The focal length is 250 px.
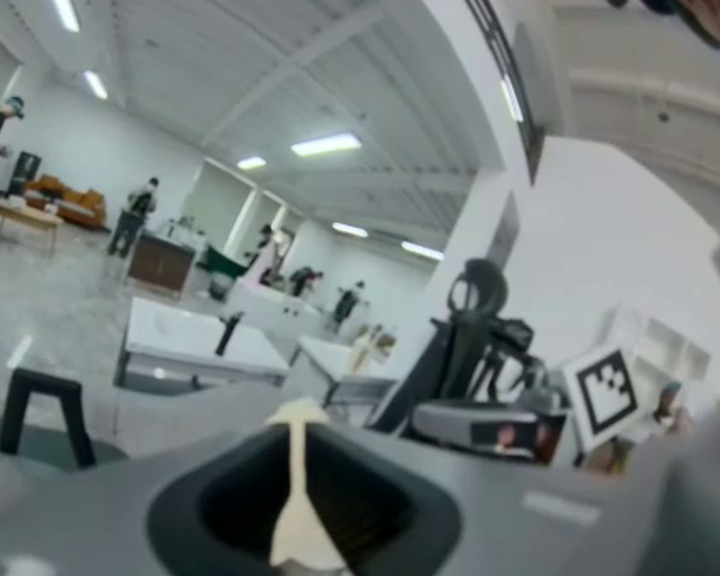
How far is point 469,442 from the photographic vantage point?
178 mm

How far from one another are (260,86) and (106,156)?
3.658 m

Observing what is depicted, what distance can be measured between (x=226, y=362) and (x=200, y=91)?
3.800 m

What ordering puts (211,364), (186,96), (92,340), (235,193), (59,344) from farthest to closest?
1. (235,193)
2. (186,96)
3. (92,340)
4. (59,344)
5. (211,364)

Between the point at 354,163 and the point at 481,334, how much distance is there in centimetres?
356.8

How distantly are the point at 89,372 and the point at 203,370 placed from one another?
113.0cm

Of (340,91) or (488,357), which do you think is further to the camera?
(340,91)

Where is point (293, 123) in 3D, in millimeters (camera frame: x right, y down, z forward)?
(-766, -2194, 2927)

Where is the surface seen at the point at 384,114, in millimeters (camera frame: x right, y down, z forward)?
(305, -1677, 2257)

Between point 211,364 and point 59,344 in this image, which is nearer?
point 211,364

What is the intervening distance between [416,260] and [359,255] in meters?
1.078

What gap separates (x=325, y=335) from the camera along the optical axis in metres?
4.586

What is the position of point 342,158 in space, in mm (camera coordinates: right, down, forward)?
(-193, -1901, 3510)

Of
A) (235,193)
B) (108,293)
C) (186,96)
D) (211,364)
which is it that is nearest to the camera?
(211,364)

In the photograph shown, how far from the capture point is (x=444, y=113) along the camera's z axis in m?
1.936

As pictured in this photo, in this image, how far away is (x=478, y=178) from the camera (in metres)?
2.061

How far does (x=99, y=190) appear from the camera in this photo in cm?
294.3

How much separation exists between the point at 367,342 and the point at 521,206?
7.081 feet

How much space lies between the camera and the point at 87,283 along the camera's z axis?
1718 mm

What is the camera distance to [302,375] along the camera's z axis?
175.3 cm

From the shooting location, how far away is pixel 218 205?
13.841 ft

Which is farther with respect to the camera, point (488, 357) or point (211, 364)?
point (488, 357)

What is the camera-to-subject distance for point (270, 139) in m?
3.583
